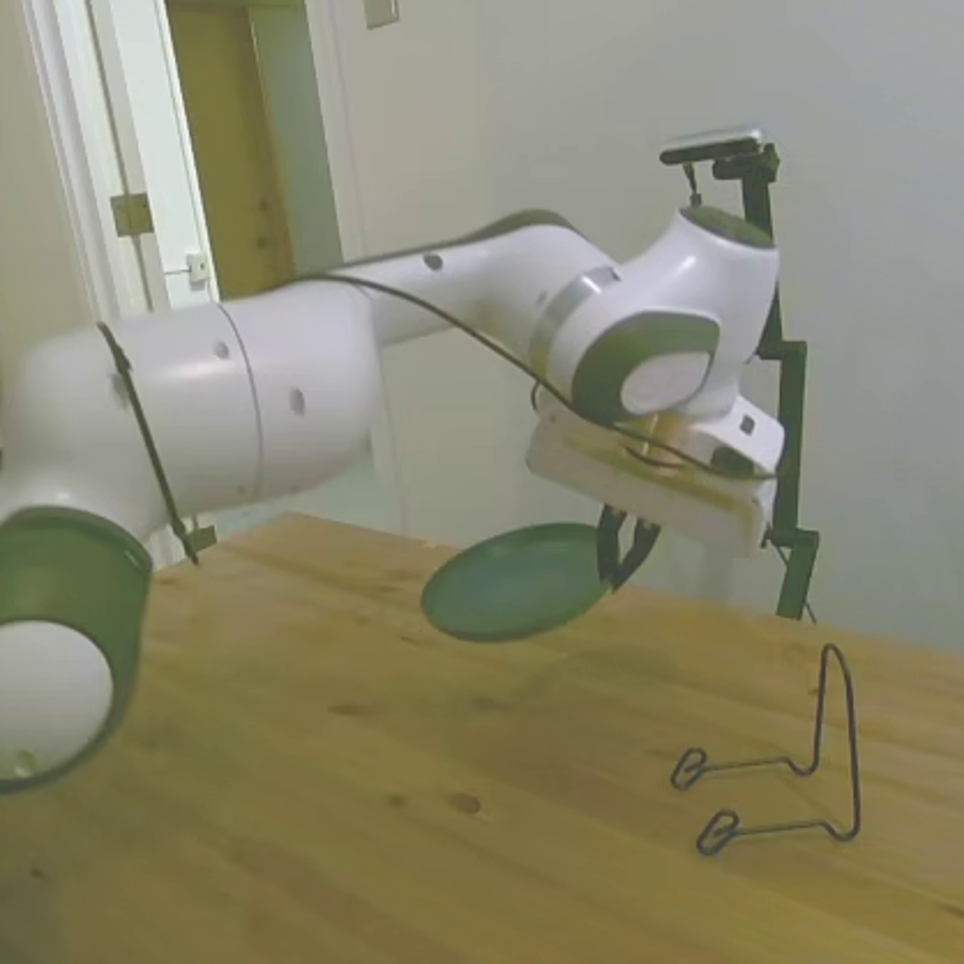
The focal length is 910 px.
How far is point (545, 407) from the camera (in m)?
0.72
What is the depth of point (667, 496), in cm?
70.3
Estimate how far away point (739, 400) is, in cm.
67.6
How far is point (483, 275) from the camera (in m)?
0.62
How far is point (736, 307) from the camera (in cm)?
58.5
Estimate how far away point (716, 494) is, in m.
0.68
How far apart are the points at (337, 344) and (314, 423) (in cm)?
4.4
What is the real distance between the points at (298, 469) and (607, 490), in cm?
34.7
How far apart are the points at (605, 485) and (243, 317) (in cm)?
38.0
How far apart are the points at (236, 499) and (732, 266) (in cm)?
33.6
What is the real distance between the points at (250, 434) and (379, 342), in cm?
17.2
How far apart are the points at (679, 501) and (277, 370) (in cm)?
38.7
